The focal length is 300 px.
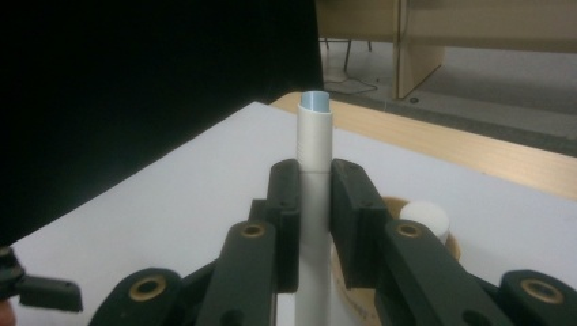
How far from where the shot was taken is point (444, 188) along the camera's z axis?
1.028 feet

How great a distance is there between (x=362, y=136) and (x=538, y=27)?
1.34 m

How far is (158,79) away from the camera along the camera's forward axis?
918 mm

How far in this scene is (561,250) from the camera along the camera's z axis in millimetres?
238

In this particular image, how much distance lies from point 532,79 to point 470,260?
2.00 meters

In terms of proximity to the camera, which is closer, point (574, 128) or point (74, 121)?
point (74, 121)

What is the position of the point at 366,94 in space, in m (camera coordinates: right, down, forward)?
(0.505, -0.442, 1.897)

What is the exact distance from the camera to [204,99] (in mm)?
1065

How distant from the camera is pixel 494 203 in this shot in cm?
28.6

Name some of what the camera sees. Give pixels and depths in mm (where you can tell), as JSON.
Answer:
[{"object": "white round cap", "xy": [425, 219]}, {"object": "white marker", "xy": [313, 146], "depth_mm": 85}]

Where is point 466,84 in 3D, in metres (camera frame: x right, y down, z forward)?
(1.077, -0.474, 1.779)

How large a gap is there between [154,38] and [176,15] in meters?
0.11

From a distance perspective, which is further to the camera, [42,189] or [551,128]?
[551,128]

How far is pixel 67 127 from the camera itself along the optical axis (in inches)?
30.38

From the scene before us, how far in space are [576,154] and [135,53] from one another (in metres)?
1.68

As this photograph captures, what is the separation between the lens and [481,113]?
1533mm

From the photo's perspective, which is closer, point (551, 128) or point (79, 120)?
point (79, 120)

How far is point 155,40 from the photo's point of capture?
2.898 feet
